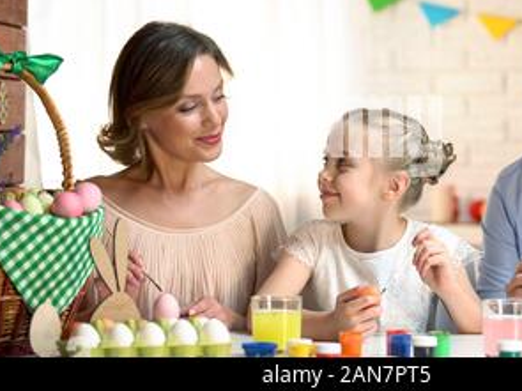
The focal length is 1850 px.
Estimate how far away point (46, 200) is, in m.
2.407
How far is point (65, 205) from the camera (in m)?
2.363
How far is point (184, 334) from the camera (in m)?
2.297
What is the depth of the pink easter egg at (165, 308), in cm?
248.9
